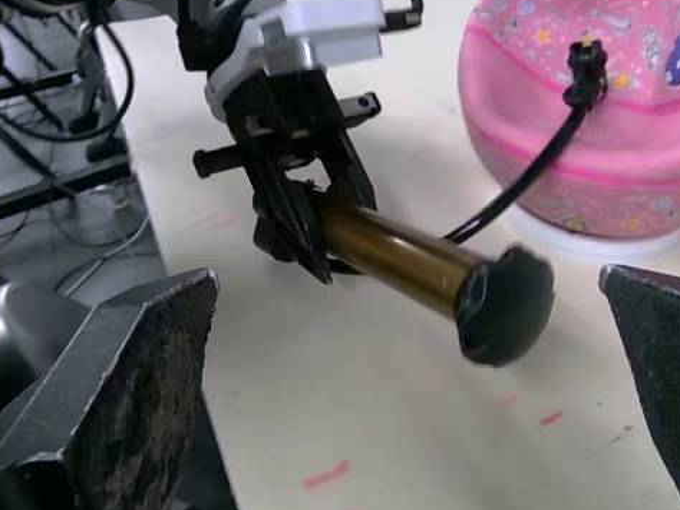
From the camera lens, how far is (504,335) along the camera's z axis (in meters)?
0.19

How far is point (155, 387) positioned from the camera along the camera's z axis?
0.242 feet

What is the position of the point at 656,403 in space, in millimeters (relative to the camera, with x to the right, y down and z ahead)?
(48, 23, 84)

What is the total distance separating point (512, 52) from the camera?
0.31 meters

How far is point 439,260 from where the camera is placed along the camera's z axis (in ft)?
0.74

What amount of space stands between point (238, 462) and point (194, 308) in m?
0.16

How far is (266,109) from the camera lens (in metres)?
0.26

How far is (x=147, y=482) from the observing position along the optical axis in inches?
2.77

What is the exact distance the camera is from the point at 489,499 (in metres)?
0.21

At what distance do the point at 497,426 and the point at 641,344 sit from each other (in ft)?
0.52

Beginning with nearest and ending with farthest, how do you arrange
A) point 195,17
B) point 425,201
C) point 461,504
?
point 461,504
point 195,17
point 425,201

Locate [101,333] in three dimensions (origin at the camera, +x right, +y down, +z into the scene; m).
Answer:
(-0.029, 0.009, 0.069)

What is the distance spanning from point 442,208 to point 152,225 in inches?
7.43

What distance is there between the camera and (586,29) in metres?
0.29

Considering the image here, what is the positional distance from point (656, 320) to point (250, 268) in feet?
0.86

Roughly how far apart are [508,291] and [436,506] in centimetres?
8.7

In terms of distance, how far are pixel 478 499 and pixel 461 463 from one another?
0.60 inches

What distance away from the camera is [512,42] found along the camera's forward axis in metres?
0.32

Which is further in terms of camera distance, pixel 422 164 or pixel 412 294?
pixel 422 164

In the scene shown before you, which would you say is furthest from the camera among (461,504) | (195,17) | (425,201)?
(425,201)

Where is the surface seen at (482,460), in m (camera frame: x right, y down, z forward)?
(0.057, 0.082, 0.223)

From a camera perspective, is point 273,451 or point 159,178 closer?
point 273,451

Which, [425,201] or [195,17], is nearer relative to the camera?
[195,17]
